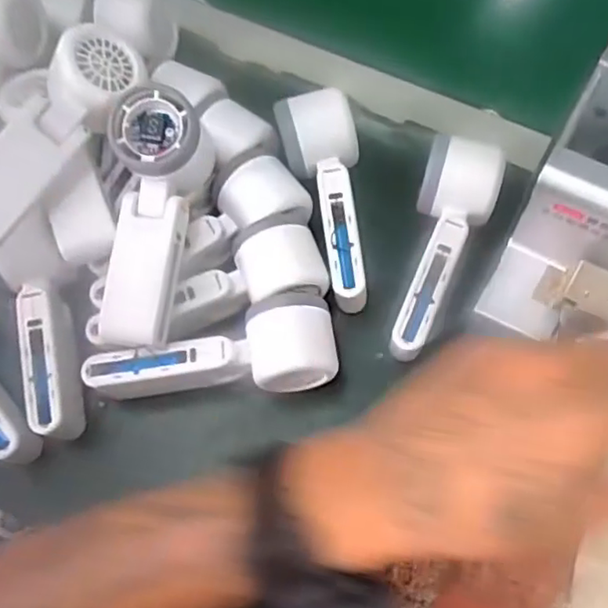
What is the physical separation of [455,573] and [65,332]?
30.3cm

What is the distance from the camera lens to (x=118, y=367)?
16.28 inches

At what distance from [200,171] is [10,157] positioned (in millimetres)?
117

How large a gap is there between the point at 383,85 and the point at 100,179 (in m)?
0.236

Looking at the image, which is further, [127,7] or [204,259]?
[127,7]

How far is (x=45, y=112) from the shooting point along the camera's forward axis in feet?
1.387

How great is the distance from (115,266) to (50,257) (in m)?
0.063

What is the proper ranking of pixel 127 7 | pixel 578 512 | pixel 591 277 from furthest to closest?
pixel 127 7 → pixel 591 277 → pixel 578 512

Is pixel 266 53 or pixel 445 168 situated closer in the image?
pixel 445 168

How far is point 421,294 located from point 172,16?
1.016 ft

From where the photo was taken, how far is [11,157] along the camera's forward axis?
41.0cm

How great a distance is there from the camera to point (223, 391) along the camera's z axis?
1.447 ft

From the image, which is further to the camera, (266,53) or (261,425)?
(266,53)

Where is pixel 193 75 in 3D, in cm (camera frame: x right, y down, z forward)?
(-7.8, -16.4, 48.0)

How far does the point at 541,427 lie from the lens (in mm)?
215

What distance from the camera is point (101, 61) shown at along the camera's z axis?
1.412ft

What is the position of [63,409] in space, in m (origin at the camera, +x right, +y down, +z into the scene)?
(-0.154, 0.070, 0.403)

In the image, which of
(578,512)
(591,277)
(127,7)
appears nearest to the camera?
(578,512)

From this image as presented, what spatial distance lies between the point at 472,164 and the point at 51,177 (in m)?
0.284

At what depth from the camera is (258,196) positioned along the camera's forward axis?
44.3 cm

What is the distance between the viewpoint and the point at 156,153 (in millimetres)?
415

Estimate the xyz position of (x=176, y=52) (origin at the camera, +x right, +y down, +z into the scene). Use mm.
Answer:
(-100, -200, 533)

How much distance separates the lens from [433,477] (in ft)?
0.740
